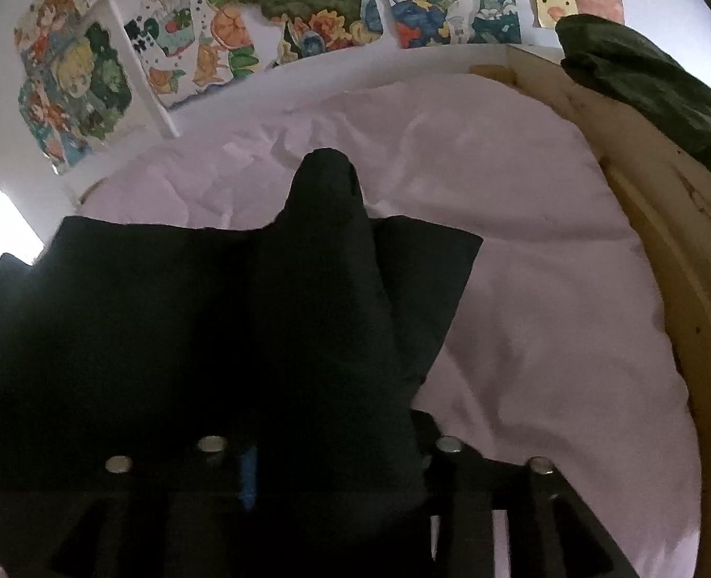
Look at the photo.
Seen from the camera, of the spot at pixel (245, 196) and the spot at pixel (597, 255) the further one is the spot at pixel (245, 196).
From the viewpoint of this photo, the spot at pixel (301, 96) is 58.1cm away.
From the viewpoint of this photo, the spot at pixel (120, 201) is 45.1cm away.
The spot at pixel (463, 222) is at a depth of 25.3cm.
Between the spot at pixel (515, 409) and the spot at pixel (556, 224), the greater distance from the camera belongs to the spot at pixel (556, 224).
